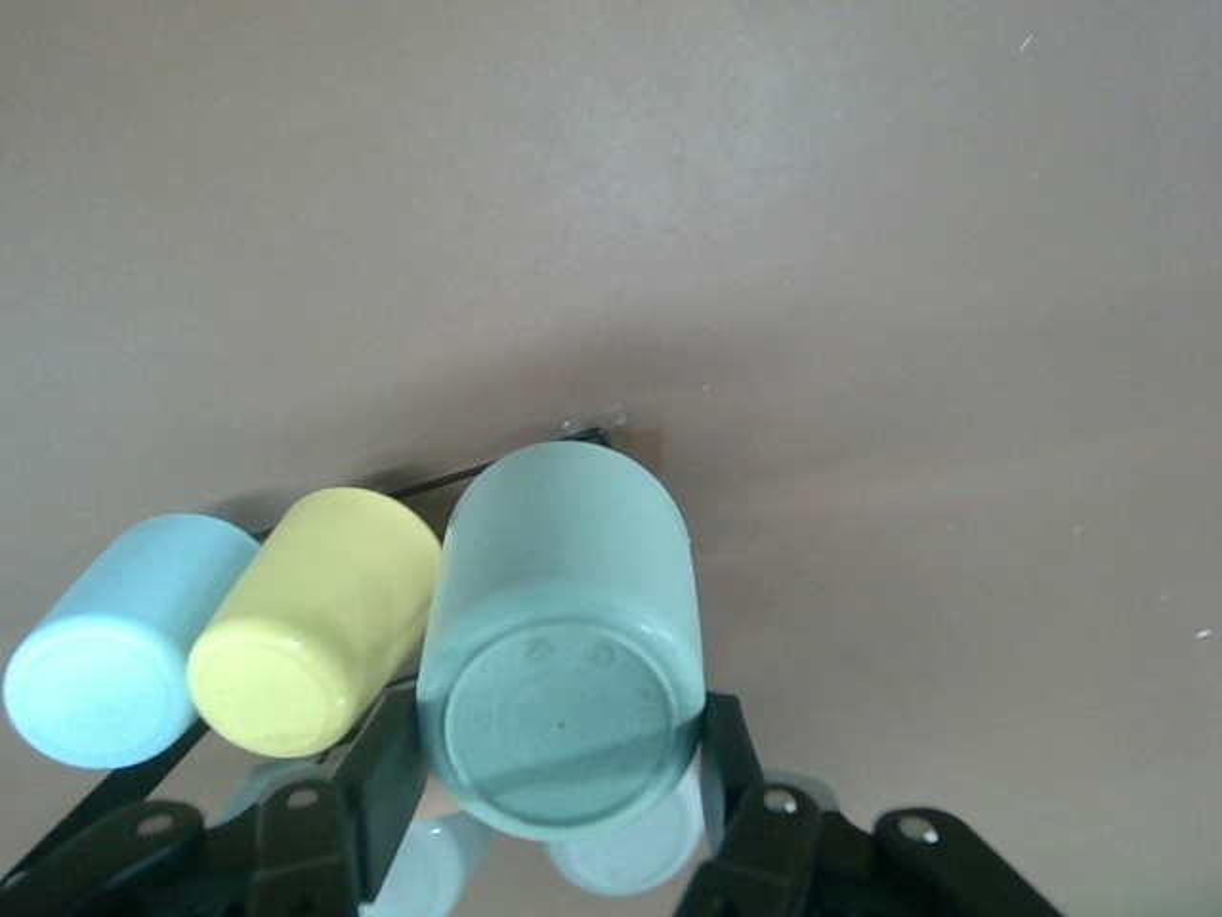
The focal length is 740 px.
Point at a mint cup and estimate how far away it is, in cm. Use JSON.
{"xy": [558, 642], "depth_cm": 14.1}
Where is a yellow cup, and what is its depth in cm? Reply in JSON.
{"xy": [314, 616], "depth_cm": 23.8}
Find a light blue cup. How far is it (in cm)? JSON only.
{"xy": [117, 639], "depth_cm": 23.6}
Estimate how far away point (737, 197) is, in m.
0.34
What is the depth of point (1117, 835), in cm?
44.1
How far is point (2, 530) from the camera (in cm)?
39.1
